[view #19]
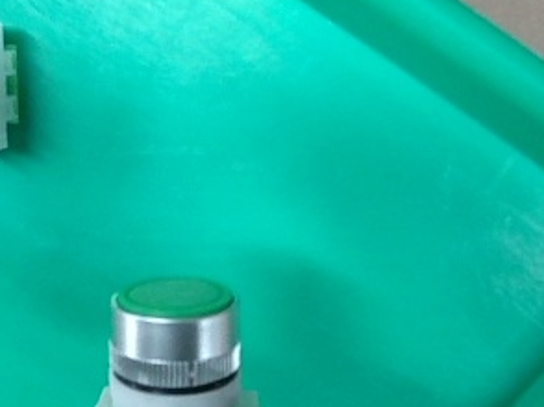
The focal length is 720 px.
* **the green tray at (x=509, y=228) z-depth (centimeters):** 21.3
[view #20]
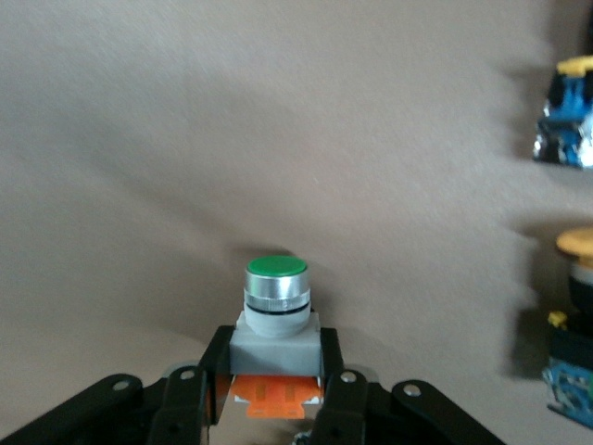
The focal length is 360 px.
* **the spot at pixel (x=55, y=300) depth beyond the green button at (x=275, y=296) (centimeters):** 3.1
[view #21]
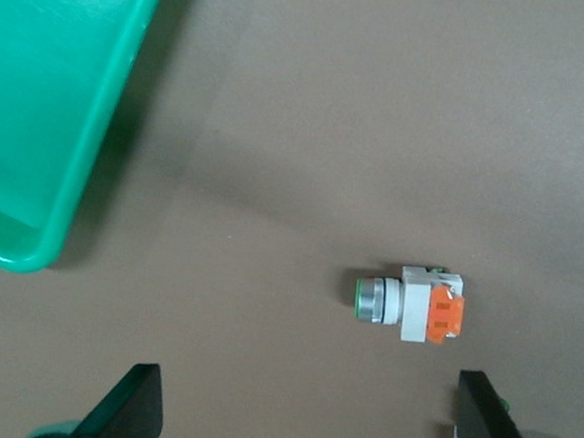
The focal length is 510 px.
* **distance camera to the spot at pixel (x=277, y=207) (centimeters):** 31.2
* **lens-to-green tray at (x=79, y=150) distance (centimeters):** 28.9
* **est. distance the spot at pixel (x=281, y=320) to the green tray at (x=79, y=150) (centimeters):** 15.8
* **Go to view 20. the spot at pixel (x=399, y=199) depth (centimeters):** 15.6
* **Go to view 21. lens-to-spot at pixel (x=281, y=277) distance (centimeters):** 32.5
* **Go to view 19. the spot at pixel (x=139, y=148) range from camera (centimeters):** 21.7
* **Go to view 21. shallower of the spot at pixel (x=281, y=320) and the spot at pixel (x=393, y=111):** spot at pixel (x=393, y=111)
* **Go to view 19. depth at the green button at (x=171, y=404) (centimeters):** 14.1
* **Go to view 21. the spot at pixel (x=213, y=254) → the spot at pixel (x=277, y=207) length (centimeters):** 5.2
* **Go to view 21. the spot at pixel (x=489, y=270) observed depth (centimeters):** 30.4
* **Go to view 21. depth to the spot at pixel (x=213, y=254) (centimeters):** 32.6
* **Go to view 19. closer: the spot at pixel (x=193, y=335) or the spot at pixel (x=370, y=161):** spot at pixel (x=193, y=335)
